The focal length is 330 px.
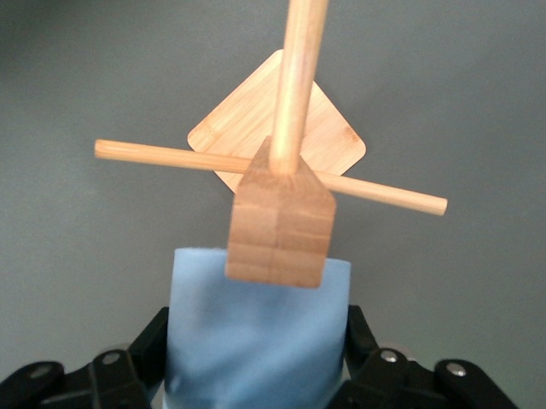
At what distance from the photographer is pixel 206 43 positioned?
387 millimetres

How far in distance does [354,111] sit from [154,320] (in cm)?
34.8

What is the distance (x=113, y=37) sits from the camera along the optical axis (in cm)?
38.4

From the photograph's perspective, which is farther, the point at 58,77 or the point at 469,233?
the point at 469,233

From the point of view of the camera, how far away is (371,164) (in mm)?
422

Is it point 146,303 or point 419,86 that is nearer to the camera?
point 419,86

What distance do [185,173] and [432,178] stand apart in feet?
1.047

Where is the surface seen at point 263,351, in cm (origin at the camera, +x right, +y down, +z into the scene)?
(-0.4, 4.7, 10.6)

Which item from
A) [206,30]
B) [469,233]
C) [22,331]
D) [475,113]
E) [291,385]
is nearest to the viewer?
[291,385]

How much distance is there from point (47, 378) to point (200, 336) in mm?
46

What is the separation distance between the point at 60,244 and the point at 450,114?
537 mm

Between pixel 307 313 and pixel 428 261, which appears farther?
pixel 428 261

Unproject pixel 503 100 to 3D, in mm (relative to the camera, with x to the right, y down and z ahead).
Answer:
(282, -130, 404)

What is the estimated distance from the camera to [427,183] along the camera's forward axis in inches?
16.84

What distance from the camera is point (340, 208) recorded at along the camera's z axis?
1.426 feet

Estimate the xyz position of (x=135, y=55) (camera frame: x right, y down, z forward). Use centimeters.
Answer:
(-16.7, -17.9, 38.9)

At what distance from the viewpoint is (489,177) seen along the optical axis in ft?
1.399

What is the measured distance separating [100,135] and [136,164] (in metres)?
0.057

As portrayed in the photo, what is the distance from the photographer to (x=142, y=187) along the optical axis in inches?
16.75

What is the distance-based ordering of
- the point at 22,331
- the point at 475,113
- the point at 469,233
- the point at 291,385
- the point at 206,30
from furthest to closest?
the point at 22,331 > the point at 469,233 > the point at 475,113 > the point at 206,30 > the point at 291,385

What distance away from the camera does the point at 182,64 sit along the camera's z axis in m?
0.392

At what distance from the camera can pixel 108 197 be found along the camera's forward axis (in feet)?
1.405

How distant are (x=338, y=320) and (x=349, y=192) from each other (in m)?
0.088
